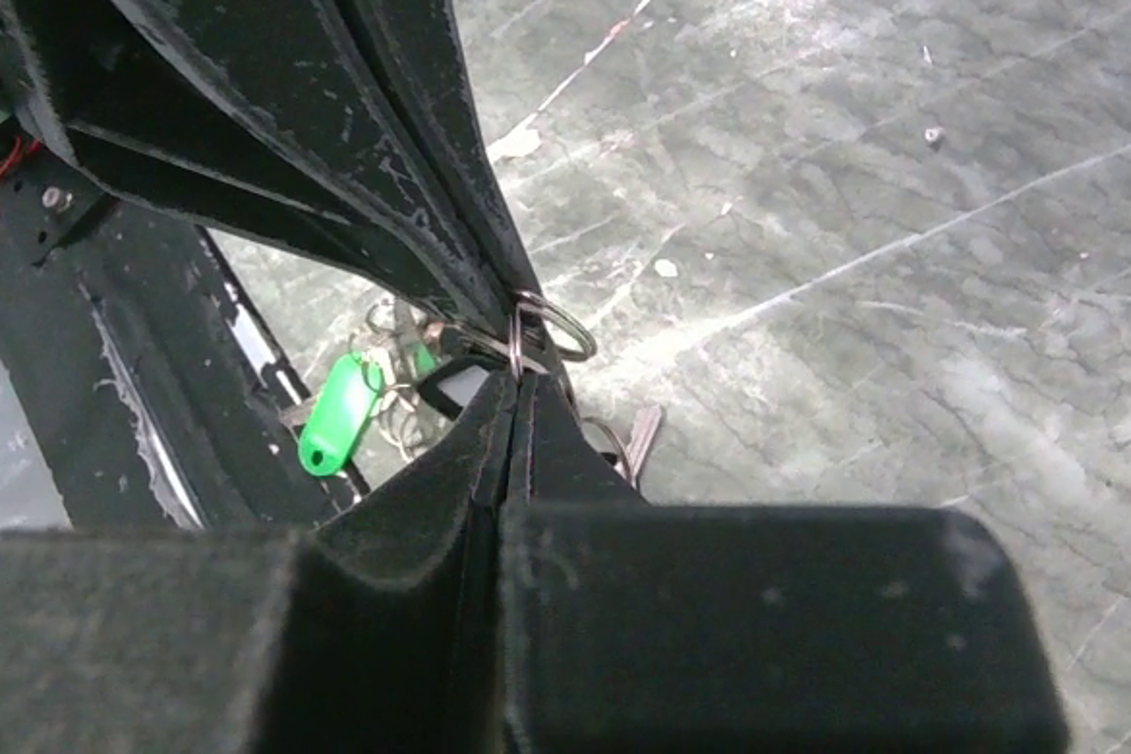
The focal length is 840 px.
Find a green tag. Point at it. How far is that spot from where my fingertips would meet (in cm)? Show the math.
Where the fingertips would meet: pixel (525, 392), depth ≈ 14.9 cm
Green tag: pixel (352, 387), depth ≈ 32.3 cm
Forward = object depth - fingertip depth = 32.3 - 14.9 = 17.4 cm
Right of the fingertips ≈ -7.3 cm
Down from the fingertips ≈ 2.0 cm
Straight-line distance = √(forward² + right² + down²) = √(17.4² + (-7.3)² + 2.0²) = 19.0 cm
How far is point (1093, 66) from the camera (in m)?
0.25
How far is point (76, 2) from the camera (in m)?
0.10
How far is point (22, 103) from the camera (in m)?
0.12
